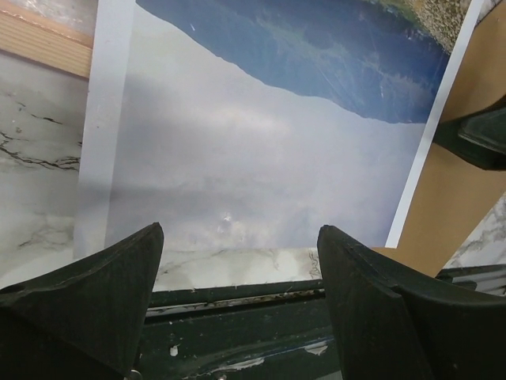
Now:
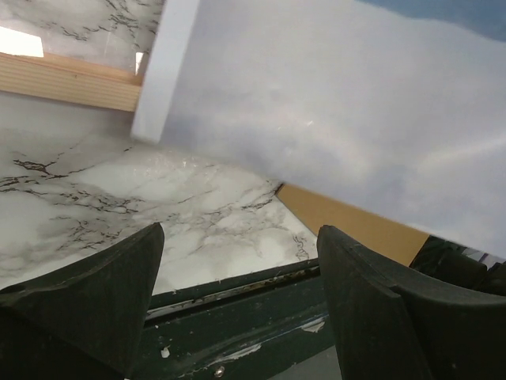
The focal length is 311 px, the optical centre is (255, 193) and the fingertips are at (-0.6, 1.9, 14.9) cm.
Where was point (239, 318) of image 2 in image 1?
[247, 328]
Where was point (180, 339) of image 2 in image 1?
[190, 339]
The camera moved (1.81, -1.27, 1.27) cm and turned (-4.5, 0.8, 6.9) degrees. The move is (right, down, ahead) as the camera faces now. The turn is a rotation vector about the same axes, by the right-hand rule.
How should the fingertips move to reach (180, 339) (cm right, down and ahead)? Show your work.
In image 1: (190, 339)
Lens distortion: small
Corrected for the turn = (190, 339) rotated by (4.5, -0.8, -6.9) degrees = (204, 317)
Parallax in x = 204 − 180 = 24 px
Pixels from centre = 204 − 255 = -51 px
Depth = (focal length × move right − pixels from centre × move ahead) / parallax = (311 × 1.81 − (-51) × 1.27) / 24 = (562.91 − (-64.77)) / 24 = 627.68 / 24 = 26.2 cm
Right of the camera = (x − centre x) × depth / focal length = (180 − 255) × 26.2 / 311 = -6.3 cm
Down from the camera = (y − centre y) × depth / focal length = (339 − 193) × 26.2 / 311 = 12.3 cm
From the fingertips = (right, down, depth) − fingertips = (-6.3, 12.3, 26.2) − (-0.6, 1.9, 14.9) = (-5.7, 10.4, 11.3) cm
Between the fingers? no
